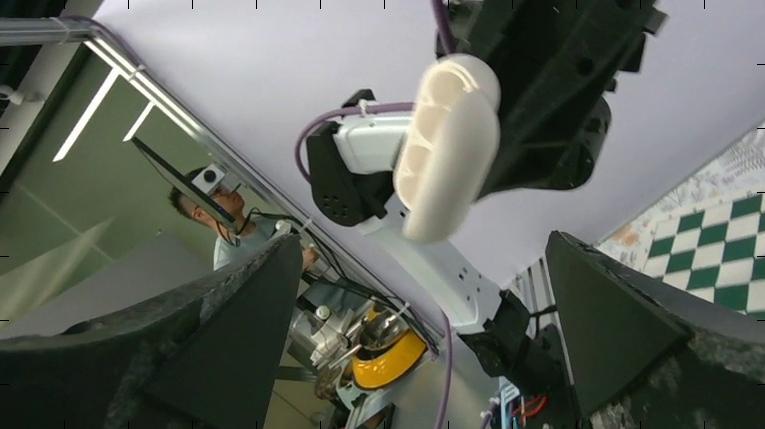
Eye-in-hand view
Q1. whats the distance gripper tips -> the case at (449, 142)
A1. 33mm

